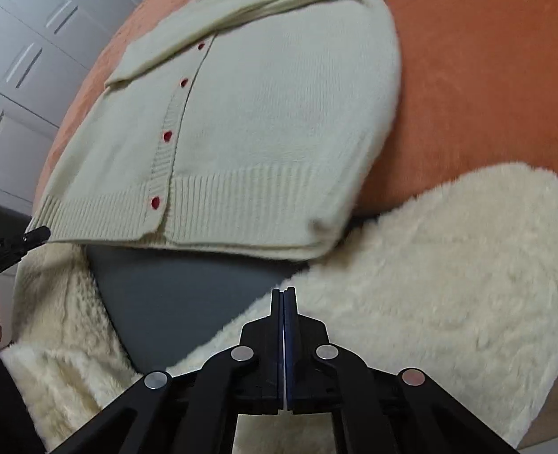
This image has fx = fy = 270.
hey which is further back, point column 497, row 131 or point column 257, row 127
Answer:
point column 257, row 127
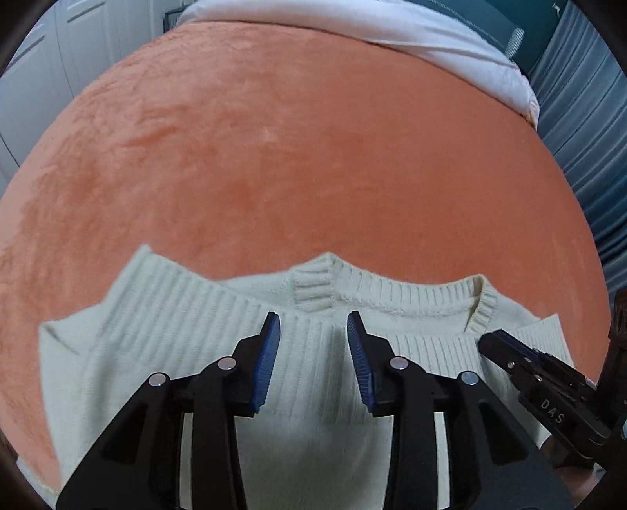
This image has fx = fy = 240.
hey which is further back, point column 198, row 169 or point column 301, row 128
Answer:
point column 301, row 128
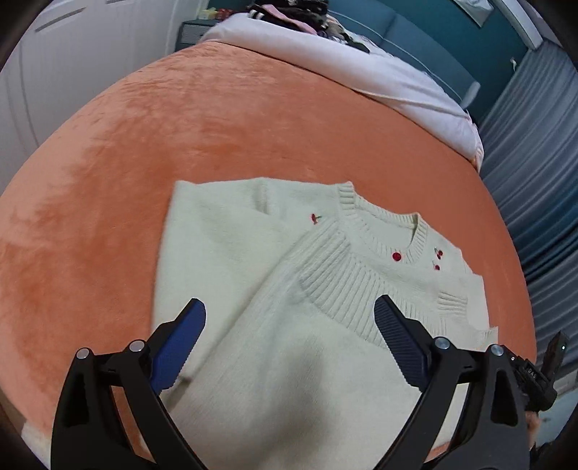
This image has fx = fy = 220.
hey which is further back, point column 397, row 172 or point column 176, row 357
Answer:
point column 397, row 172
